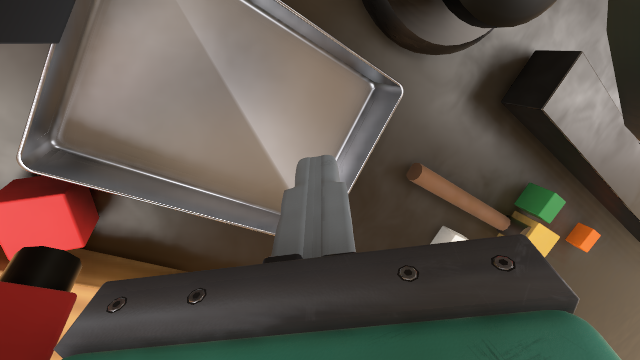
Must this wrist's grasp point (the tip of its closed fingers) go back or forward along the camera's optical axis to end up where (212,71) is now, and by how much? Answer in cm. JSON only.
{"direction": "forward", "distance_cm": 11.4}

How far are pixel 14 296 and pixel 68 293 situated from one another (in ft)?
0.05

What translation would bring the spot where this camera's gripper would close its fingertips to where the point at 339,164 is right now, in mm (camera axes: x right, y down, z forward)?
(23, -14, 190)

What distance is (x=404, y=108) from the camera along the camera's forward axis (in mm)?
376

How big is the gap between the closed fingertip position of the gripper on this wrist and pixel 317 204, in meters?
0.04

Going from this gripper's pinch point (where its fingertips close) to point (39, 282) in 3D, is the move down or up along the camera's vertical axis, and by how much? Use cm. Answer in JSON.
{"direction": "down", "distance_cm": 4.4}

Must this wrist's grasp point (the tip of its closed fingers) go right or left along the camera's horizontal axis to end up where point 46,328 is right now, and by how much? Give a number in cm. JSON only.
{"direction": "left", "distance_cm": 9.3}

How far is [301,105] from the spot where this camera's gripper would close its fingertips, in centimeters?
17.5

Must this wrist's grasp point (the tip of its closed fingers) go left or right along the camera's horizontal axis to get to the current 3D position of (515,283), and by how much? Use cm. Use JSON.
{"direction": "right", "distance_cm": 4.1}

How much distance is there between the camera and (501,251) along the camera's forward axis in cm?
7.1

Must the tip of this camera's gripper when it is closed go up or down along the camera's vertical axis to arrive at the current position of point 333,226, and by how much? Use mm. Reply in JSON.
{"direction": "down", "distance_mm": 20}

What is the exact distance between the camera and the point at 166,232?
324 mm

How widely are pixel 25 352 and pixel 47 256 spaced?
0.04 metres

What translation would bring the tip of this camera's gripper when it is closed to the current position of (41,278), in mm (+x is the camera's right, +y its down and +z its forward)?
(-108, 43, -45)

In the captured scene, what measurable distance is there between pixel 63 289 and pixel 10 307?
0.02 m

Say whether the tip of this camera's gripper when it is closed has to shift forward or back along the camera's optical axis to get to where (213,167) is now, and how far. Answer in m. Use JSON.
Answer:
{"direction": "forward", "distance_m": 0.148}

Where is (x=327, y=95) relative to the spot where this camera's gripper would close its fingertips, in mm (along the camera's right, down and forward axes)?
(9, -86, 164)

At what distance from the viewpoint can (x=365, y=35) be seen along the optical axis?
0.32 m

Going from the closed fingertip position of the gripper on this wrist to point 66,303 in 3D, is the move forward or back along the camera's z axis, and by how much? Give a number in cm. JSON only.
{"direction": "back", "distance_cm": 4.8}

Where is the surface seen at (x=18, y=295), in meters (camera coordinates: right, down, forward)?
(-0.108, 0.041, 0.110)
